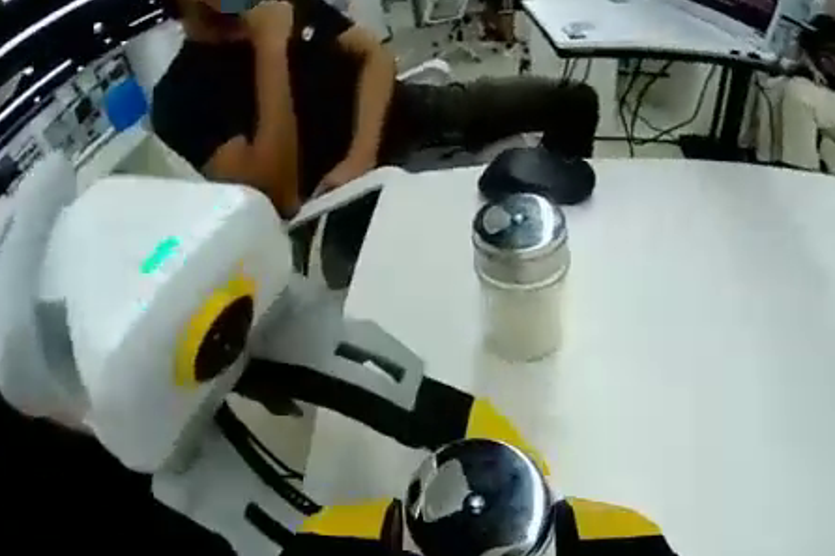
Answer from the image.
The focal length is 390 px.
Q1. Is the 0.7 in finger gap wide enough to fit the small jar at (523,255)?
A) Yes B) No
A1. B

Q2. To drag the small jar at (523,255) across to the black mouse at (534,171), does it go up or down in the image?
A) down B) up
A2. B

Q3. If the robot picked up the black mouse at (534,171) and set it down at the small jar at (523,255), would the object move farther from the camera or closer to the camera?
A) closer B) farther
A3. A

